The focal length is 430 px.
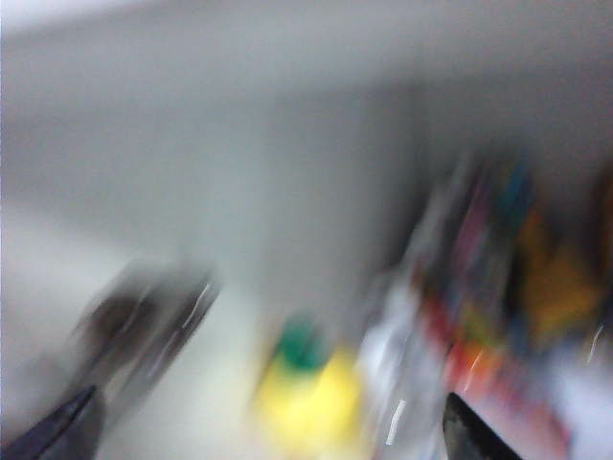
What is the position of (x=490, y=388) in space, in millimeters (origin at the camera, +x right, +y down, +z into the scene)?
(146, 131, 358)

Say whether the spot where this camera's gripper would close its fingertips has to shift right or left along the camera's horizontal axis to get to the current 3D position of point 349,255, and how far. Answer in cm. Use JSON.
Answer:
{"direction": "right", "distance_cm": 4.3}

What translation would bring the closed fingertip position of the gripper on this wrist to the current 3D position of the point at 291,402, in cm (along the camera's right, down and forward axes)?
(-0.2, 5.5, 13.7)

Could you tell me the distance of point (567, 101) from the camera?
56.4cm

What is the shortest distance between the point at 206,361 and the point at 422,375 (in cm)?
22.5

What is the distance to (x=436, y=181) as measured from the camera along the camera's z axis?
0.677 m

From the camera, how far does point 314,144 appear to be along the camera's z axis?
34.9 centimetres

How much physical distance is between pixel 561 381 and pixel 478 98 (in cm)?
38.0

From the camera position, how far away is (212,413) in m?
0.228

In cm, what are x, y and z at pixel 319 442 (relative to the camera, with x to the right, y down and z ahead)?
(0.4, 11.7, 23.9)

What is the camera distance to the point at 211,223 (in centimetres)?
23.3

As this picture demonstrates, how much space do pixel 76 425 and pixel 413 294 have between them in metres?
0.384

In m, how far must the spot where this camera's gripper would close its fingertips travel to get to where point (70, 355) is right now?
0.092

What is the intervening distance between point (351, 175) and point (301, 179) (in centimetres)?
10.8

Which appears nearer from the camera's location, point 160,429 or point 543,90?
point 160,429

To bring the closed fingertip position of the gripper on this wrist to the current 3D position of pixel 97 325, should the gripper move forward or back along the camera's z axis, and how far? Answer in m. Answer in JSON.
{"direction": "forward", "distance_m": 0.061}

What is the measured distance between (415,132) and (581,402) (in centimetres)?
38.5

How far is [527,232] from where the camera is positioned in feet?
1.876

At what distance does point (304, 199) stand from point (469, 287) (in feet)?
0.798

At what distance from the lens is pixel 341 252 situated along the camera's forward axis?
1.257 ft

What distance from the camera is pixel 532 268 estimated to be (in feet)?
1.764

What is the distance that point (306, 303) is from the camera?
320 millimetres

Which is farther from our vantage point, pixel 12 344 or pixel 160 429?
pixel 160 429

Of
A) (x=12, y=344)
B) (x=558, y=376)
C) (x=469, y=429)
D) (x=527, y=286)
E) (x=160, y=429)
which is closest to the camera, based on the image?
(x=469, y=429)

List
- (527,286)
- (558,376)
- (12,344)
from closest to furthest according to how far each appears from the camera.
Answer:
(12,344) < (558,376) < (527,286)

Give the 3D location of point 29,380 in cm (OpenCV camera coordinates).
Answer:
(-8.9, 4.8, 13.8)

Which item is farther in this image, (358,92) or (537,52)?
(537,52)
